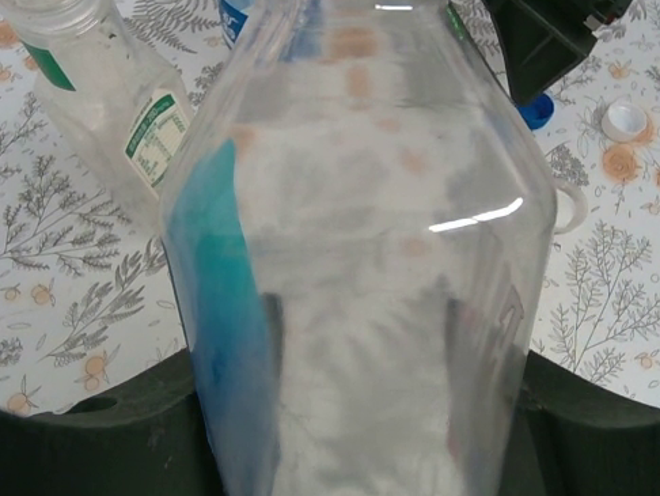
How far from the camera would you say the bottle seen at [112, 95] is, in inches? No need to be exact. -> It's about 10 in away.
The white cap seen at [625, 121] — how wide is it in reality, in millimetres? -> That'd be about 33 mm.
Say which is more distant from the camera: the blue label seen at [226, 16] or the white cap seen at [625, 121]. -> I'd go with the white cap.
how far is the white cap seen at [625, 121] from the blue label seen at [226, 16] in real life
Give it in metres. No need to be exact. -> 0.31 m or so.
